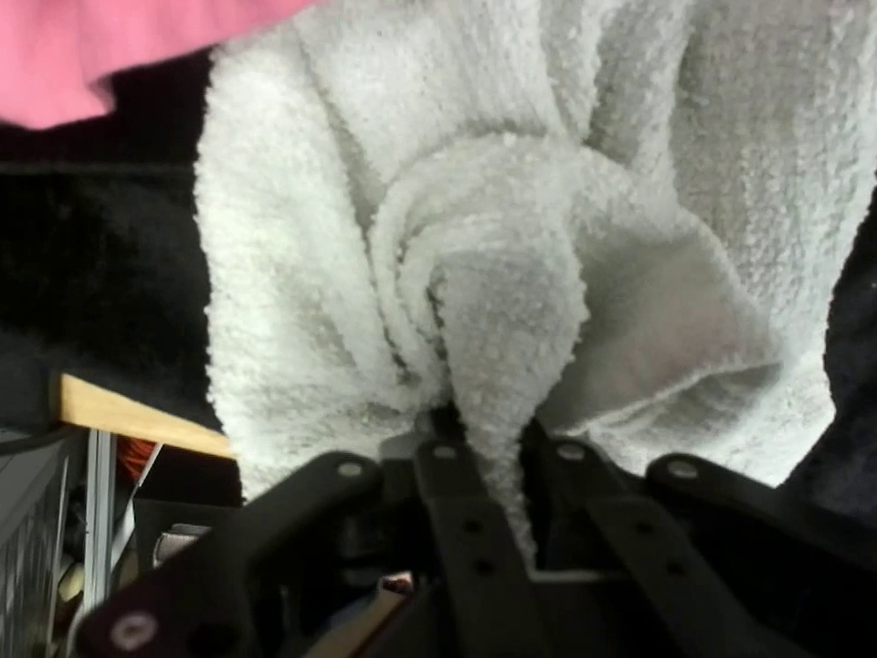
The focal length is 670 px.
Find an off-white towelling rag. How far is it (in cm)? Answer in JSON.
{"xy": [472, 229], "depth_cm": 12.9}
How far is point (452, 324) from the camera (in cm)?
13.5
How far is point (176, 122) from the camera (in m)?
0.15
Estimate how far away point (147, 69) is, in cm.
15.1
